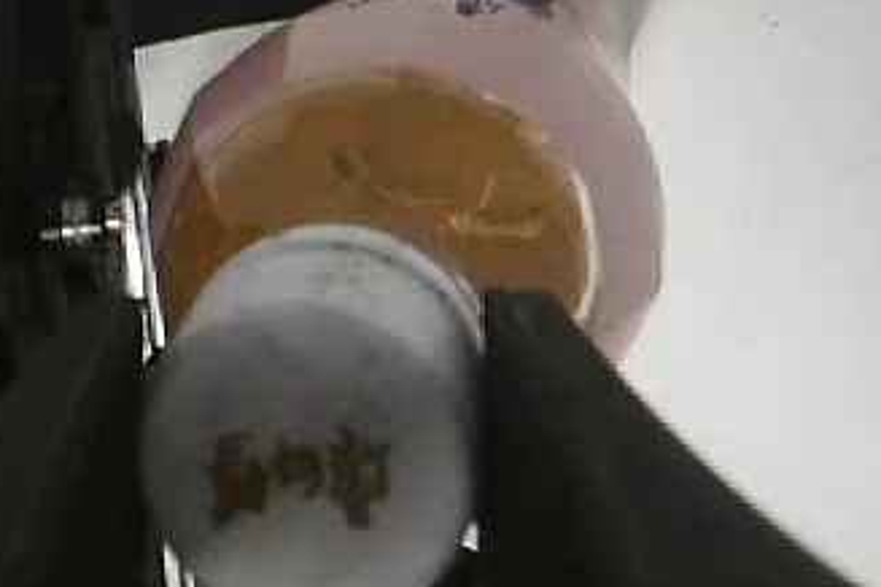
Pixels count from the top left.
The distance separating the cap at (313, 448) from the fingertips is 2.2 centimeters.
